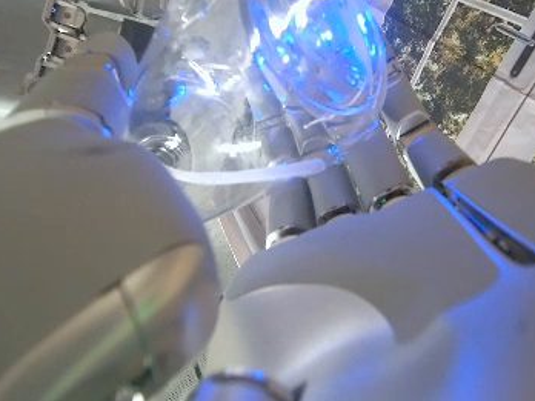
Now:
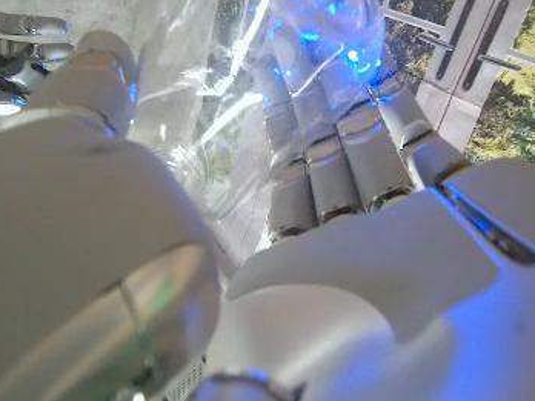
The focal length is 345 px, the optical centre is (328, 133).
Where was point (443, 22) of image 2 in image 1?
[527, 13]
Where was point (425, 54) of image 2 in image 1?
[500, 47]
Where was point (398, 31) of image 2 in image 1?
[472, 19]
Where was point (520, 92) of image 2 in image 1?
out of view
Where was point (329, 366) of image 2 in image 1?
moved
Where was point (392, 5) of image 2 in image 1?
out of view
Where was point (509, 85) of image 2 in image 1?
out of view
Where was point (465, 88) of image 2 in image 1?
out of view
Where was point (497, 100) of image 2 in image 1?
out of view
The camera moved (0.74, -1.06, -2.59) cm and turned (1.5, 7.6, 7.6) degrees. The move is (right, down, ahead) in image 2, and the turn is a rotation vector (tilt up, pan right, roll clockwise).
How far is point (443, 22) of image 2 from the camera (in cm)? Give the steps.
Same point in image 1: (527, 13)
Lens distortion: small, but non-square pixels can throw off triangulation
Depth ≈ 52.7 cm
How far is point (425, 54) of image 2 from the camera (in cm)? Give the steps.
Same point in image 1: (500, 47)
Lens distortion: small, but non-square pixels can throw off triangulation
Depth ≈ 54.5 cm
